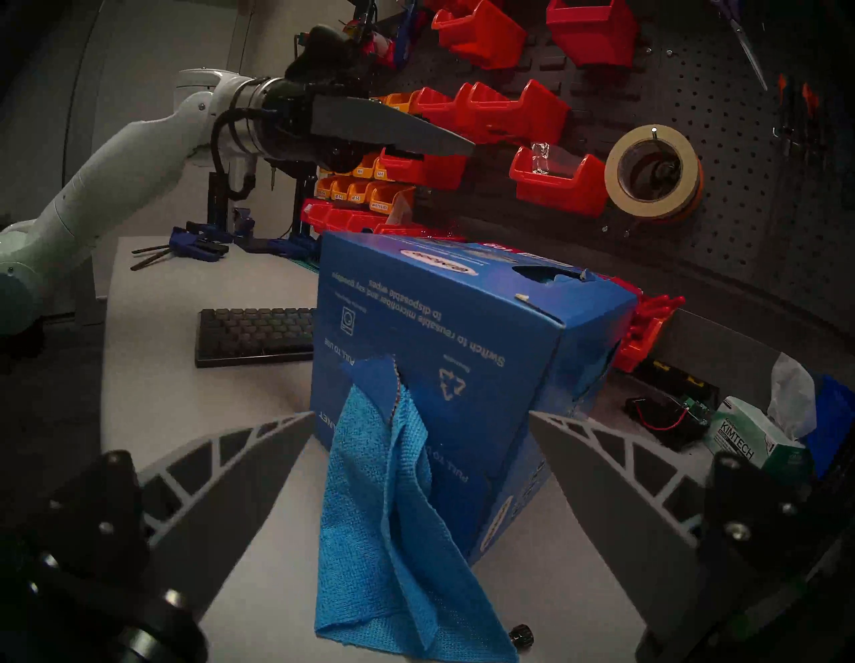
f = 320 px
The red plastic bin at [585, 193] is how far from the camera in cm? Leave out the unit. 41.8
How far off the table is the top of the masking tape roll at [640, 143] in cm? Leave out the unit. 36.0
